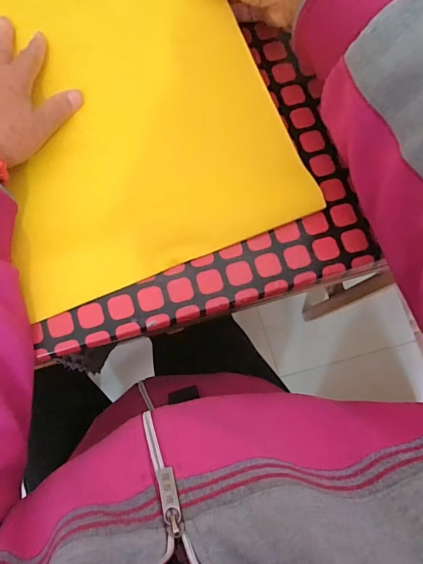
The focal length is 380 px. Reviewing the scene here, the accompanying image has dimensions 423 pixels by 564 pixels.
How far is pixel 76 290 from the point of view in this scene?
30.8 cm

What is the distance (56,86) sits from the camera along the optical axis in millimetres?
353

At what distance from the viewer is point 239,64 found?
0.371m

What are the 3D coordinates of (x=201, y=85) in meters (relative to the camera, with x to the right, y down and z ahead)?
(-0.016, -0.173, 0.370)

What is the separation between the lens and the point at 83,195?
33.2cm

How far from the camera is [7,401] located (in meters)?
0.244

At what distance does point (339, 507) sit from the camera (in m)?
0.200

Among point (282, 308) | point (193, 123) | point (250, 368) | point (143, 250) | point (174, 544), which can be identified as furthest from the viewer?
point (282, 308)

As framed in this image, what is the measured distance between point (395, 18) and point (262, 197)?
13.5 cm

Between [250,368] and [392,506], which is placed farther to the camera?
[250,368]

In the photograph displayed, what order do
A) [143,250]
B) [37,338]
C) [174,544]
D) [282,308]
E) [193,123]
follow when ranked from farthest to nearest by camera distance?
1. [282,308]
2. [193,123]
3. [143,250]
4. [37,338]
5. [174,544]

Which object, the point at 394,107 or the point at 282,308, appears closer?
the point at 394,107

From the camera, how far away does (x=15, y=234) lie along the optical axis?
0.305m

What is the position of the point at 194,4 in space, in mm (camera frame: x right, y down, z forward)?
(-23, -246, 379)

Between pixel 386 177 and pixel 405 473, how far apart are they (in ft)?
0.660

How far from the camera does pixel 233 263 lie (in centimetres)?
33.6

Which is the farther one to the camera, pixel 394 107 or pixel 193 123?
pixel 193 123

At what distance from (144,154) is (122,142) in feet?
0.075

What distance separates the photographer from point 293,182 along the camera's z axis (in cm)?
35.8

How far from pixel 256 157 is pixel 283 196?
4.3 cm

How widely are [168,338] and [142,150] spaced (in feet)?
1.052

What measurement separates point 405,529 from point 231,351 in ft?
1.338

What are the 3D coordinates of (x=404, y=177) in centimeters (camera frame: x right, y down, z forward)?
(12.5, -6.7, 30.0)
